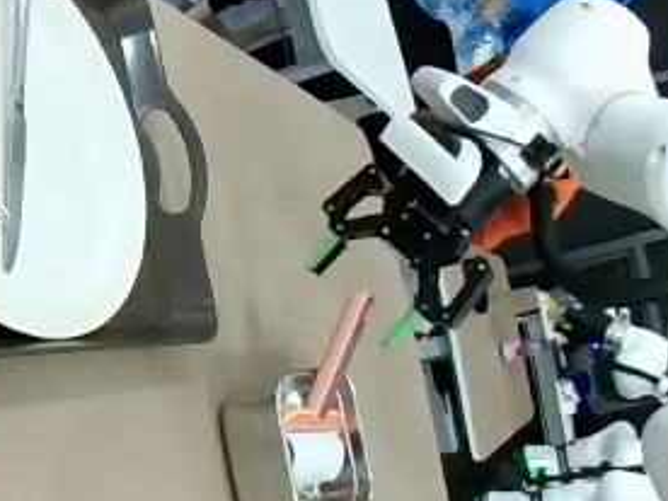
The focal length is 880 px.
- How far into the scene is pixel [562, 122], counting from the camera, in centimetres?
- 68.9 centimetres
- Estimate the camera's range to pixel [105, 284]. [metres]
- 0.514 metres
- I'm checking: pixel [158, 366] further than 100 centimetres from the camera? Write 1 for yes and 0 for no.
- 0
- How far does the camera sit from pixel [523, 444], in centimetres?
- 285.9 centimetres
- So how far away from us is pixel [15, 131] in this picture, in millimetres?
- 477 millimetres
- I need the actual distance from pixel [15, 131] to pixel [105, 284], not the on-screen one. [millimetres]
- 106 millimetres
